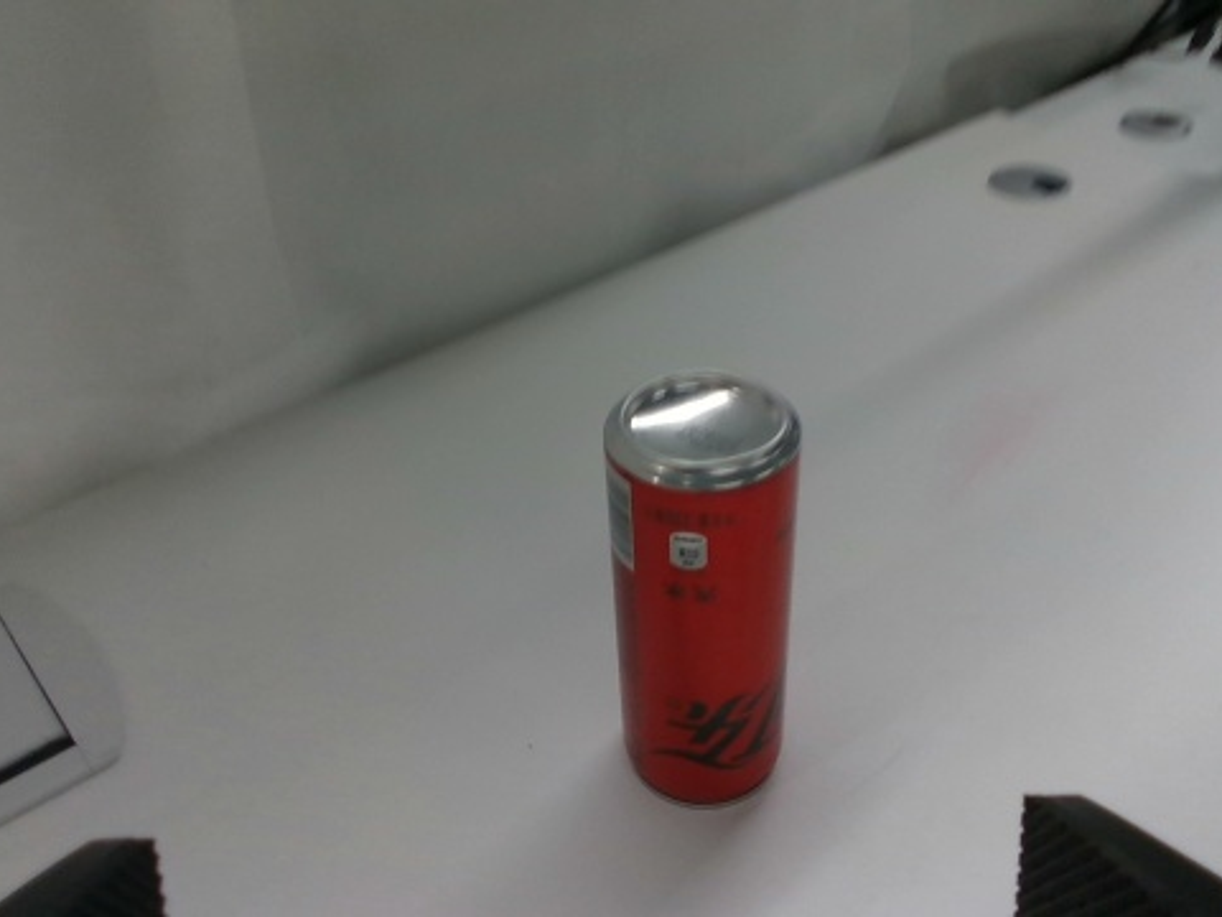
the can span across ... 5 cm
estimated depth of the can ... 31 cm
